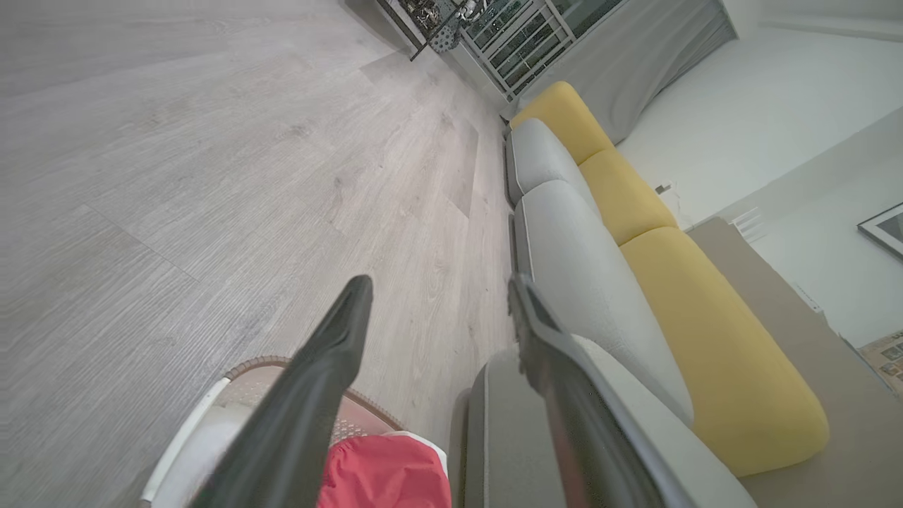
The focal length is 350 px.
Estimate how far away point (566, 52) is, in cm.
333.3
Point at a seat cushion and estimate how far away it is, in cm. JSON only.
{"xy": [760, 424], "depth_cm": 101.6}
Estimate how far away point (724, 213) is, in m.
2.04
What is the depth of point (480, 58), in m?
3.67
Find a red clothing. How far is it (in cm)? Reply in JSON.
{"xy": [384, 473], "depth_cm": 42.2}
